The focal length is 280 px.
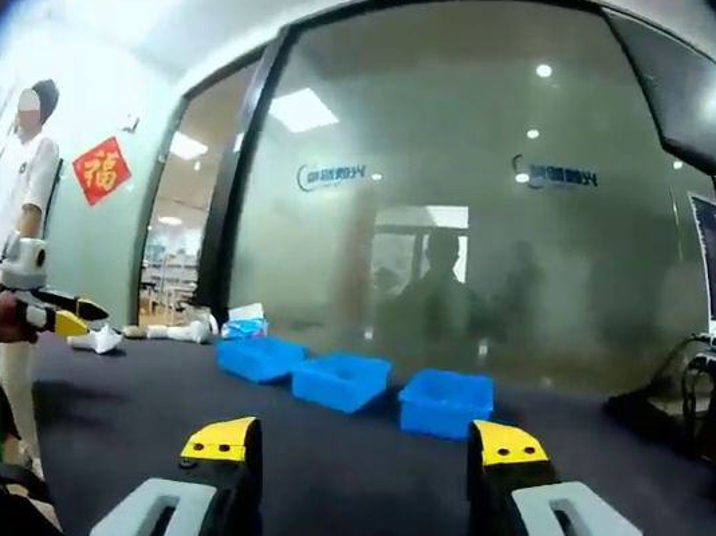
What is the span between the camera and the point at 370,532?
13.2cm

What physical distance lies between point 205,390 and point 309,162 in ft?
2.46

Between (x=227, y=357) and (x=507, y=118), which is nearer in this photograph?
(x=227, y=357)

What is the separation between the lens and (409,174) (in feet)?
2.40

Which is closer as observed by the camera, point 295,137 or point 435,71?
point 435,71

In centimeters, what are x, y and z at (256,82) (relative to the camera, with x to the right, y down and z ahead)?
(-47.2, -87.5, 105.6)

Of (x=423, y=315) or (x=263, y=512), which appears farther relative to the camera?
(x=423, y=315)

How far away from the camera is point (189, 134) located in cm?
145.5

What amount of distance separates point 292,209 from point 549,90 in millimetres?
898

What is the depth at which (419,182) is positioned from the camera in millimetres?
717

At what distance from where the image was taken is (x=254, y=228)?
3.117 ft

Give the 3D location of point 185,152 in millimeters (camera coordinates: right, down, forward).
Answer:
(-1078, -748, 1437)

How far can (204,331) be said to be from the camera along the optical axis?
0.66 m

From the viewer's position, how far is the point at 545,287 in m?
0.55

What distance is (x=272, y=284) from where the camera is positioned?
87.7cm

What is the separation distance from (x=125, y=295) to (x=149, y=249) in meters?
0.33

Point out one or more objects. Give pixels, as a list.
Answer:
- person (24, 176)

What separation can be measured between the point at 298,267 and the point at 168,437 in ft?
2.17
